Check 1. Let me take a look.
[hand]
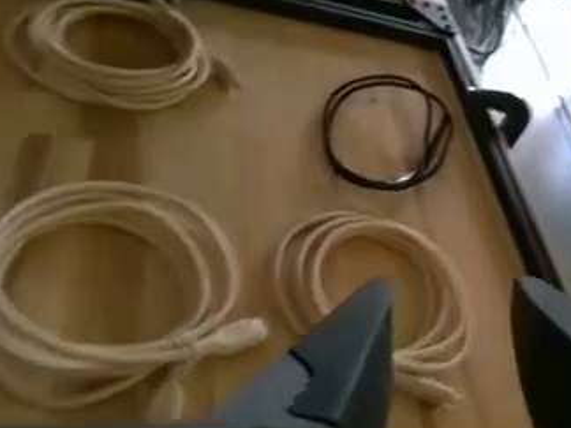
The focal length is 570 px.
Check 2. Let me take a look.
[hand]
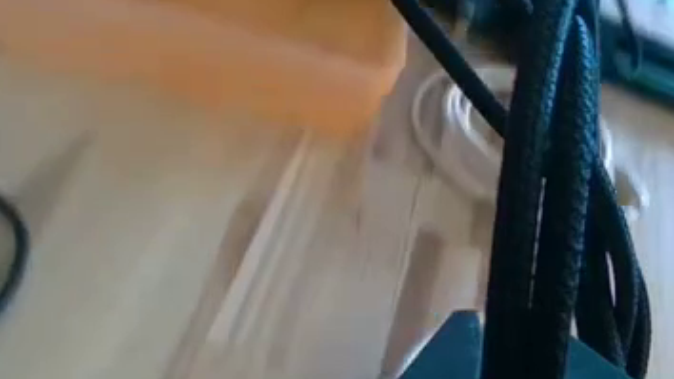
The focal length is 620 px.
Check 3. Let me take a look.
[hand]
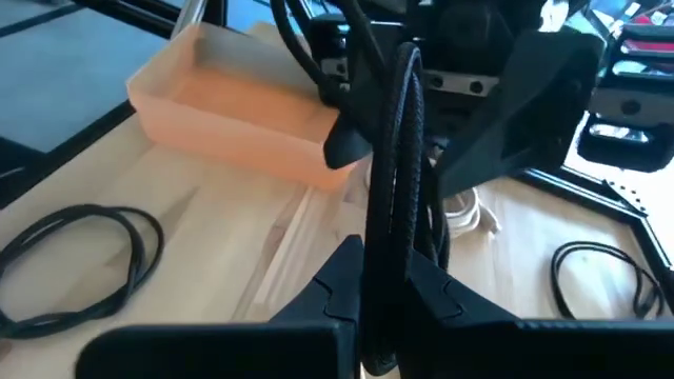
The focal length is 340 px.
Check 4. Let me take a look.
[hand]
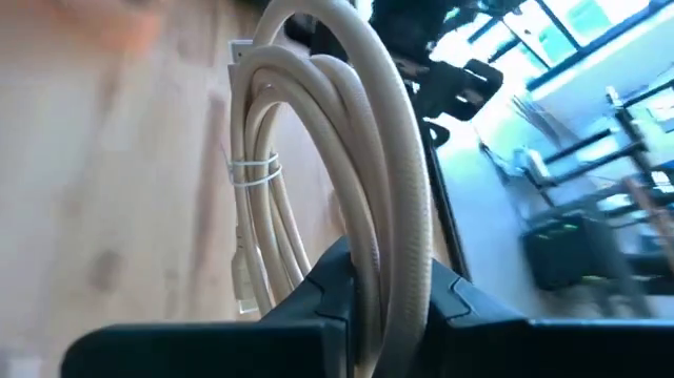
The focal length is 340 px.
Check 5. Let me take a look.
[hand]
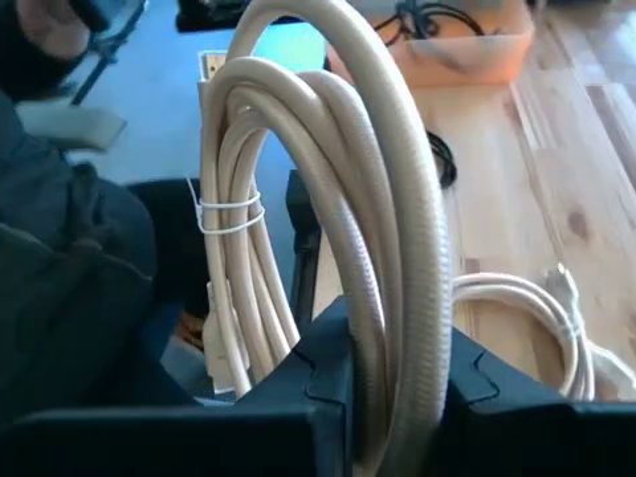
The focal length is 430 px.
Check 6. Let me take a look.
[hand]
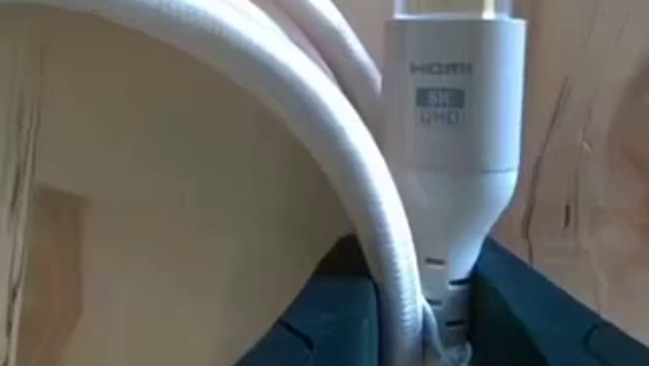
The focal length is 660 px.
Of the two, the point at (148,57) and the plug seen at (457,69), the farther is the point at (148,57).
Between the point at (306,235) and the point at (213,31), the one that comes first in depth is the point at (213,31).
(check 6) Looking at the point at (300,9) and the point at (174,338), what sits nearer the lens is the point at (300,9).
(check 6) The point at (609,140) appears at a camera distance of 10 centimeters.
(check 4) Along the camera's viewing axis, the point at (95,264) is 26 centimeters out.
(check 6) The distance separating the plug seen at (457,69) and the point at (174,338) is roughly 8 centimeters.
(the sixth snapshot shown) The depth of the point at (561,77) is 10 centimeters.
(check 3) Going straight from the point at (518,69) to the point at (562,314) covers 36 centimeters.
